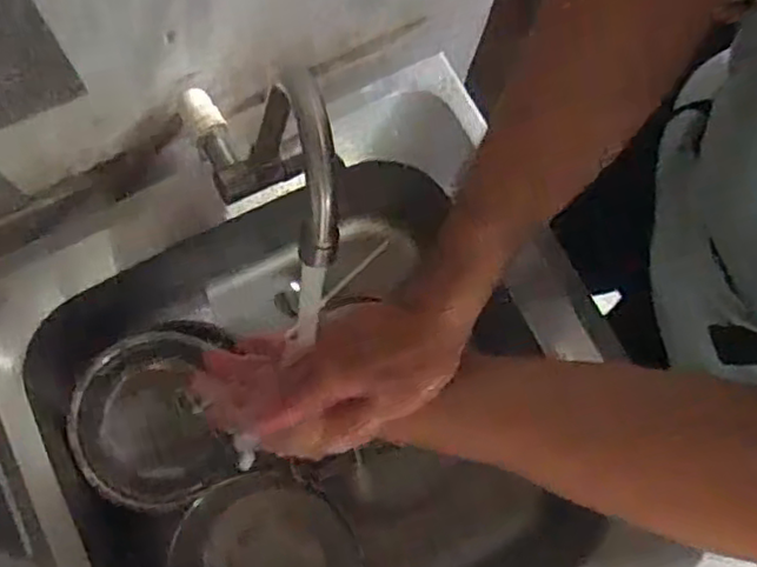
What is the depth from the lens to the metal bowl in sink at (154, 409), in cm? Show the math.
Opposite edges: (161, 325), (160, 513)
True size across the line of sight ≈ 18.1 cm
Size in the image = sqrt((161 - 160)^2 + (513 - 325)^2) = 188 px
Focal length ≈ 720 px
Distance from the camera = focal length * true size / size in the image = 720 * 18.1 / 188 = 69.3 cm
